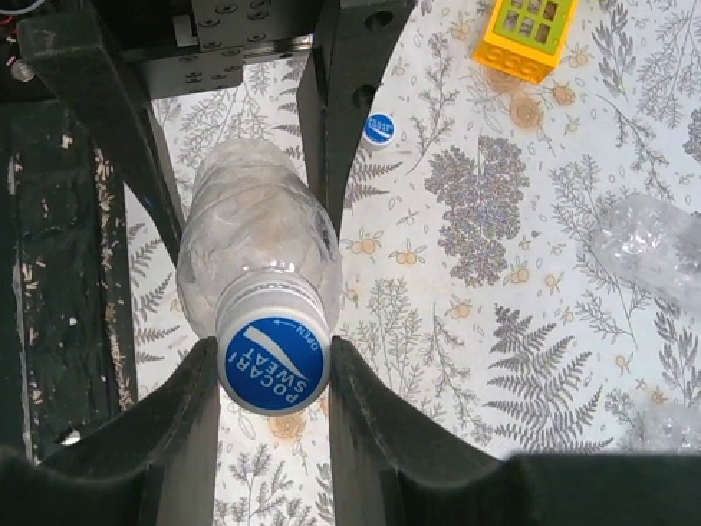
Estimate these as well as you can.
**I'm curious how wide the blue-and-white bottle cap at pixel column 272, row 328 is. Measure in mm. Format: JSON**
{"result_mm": 27}

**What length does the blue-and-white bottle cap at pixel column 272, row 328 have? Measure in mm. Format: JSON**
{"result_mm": 37}

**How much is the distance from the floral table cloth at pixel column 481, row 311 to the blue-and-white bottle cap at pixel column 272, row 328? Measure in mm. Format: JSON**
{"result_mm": 373}

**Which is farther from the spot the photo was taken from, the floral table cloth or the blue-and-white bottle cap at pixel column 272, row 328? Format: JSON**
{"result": "floral table cloth"}

